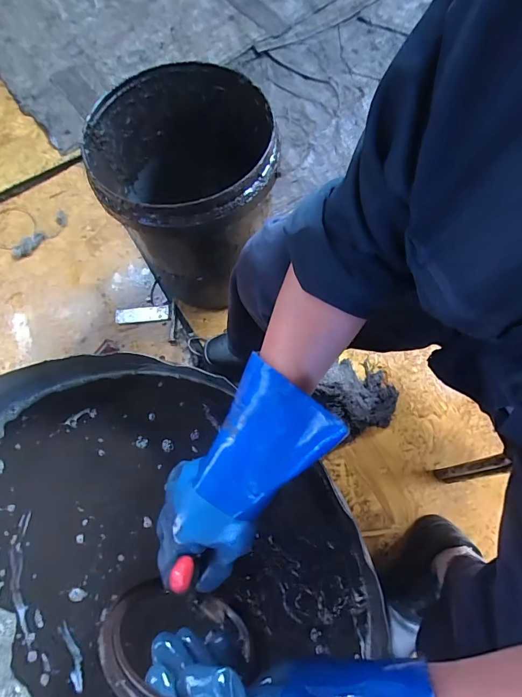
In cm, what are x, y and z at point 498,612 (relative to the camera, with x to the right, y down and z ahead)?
(21.1, 23.4, 34.6)

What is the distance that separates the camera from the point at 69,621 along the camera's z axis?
0.427 m

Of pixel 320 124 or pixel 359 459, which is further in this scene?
pixel 320 124

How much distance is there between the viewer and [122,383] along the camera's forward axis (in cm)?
51.1

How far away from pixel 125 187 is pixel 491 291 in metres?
0.657

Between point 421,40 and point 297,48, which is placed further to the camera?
point 297,48

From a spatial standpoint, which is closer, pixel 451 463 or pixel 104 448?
pixel 104 448

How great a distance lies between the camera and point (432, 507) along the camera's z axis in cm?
70.3

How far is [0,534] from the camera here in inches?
18.17

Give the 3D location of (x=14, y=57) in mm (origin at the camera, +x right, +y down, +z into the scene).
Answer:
(-650, -766, 1028)

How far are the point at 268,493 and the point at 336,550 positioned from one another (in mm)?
175

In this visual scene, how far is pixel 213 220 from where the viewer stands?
1.860ft

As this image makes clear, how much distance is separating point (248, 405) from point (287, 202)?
0.666 metres

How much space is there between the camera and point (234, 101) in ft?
2.110

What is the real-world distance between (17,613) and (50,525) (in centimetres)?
9.1

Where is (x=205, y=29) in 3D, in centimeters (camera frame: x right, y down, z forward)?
(-12.8, -73.3, 89.6)

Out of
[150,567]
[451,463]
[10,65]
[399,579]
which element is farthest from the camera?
[10,65]

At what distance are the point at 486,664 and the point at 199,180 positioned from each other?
2.559 feet

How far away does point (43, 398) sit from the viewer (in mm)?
510

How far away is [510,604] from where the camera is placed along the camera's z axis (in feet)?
1.136

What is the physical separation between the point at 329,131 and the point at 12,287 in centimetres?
78.5

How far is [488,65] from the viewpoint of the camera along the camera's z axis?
0.612ft

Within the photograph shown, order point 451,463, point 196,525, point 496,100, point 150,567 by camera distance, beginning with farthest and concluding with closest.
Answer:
point 451,463 → point 150,567 → point 196,525 → point 496,100
